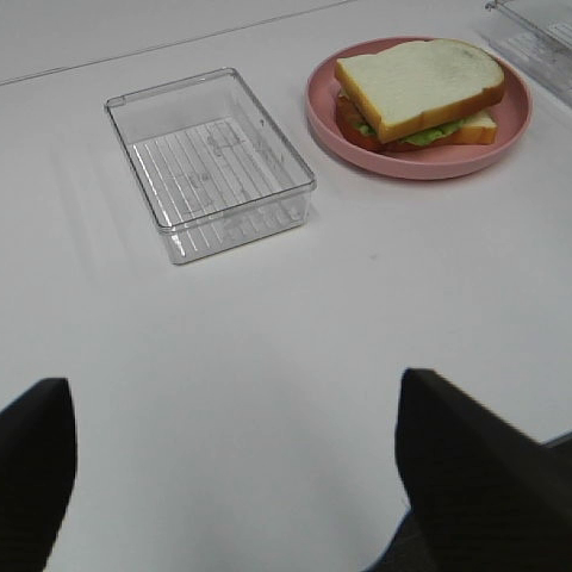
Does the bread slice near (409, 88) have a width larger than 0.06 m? Yes.
